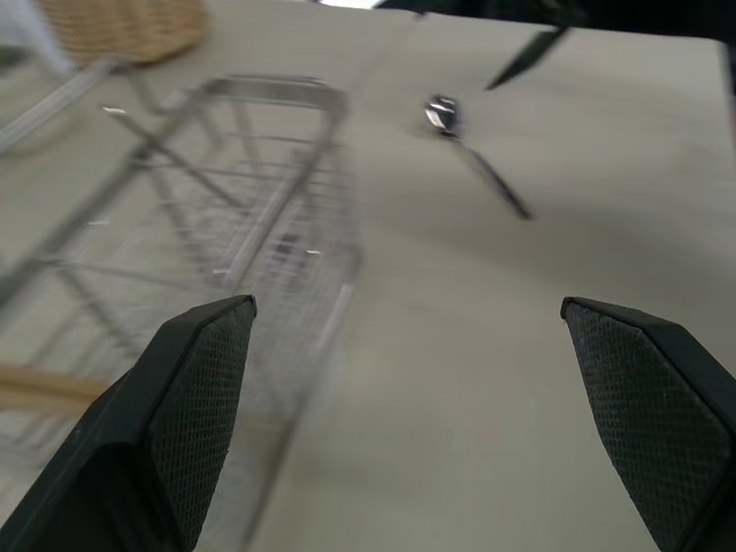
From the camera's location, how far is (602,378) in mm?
87

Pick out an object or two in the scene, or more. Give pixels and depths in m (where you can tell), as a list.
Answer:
- basket (220, 196)
- spoon (454, 135): 0.431 m

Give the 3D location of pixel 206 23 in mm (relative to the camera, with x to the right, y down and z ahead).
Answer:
(-214, -339, 596)

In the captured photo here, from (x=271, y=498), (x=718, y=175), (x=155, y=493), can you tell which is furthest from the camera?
(x=718, y=175)

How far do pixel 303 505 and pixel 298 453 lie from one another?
0.090ft

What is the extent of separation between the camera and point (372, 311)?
308 mm

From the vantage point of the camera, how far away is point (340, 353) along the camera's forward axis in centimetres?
28.9

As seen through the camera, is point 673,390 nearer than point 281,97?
Yes

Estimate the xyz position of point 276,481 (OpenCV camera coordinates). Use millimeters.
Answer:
(-48, 108, 240)

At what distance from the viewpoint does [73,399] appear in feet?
0.551

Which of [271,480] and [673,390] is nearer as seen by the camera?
[673,390]

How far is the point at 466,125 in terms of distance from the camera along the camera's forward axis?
445mm

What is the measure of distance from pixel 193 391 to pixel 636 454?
0.239 ft

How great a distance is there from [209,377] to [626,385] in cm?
7.1

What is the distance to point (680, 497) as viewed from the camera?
0.210 feet

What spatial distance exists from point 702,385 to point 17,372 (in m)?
0.194

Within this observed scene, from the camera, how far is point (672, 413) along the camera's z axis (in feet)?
0.216

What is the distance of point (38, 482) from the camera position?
5.4cm
